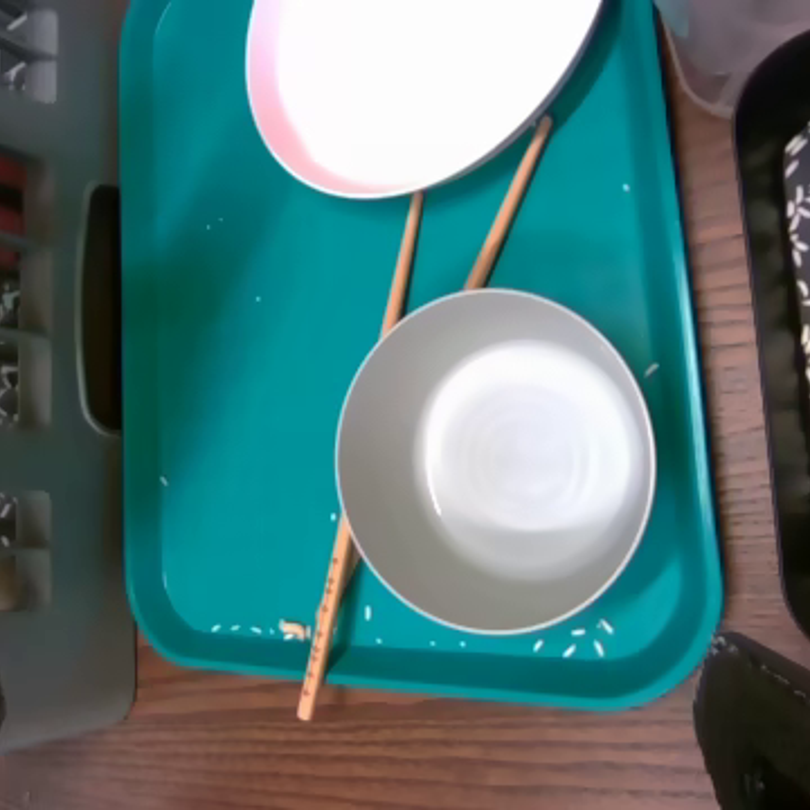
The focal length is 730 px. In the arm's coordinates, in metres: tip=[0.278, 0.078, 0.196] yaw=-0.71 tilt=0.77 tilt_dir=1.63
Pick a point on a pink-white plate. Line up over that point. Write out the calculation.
Pink-white plate: at (399, 86)
Spot straight below the gripper: (638, 556)
Gap right in the image ≈ -0.107 m
Gap up in the image ≈ 0.205 m
Image right, in the arm's axes = (cos(yaw), sin(yaw)) = (cos(-0.71), sin(-0.71)) = (0.758, -0.652)
Image up, in the arm's axes = (-sin(yaw), cos(yaw)) = (0.652, 0.758)
Move = gap right · image right + gap up · image up = -0.107 · (0.758, -0.652) + 0.205 · (0.652, 0.758) = (0.053, 0.225) m
Goal = tip + move = (0.278, 0.078) + (0.053, 0.225) = (0.331, 0.303) m
Length of the move = √(0.053² + 0.225²) = 0.231 m
Lined up to begin with (within 0.02 m)? 0.231 ≥ 0.02, so no
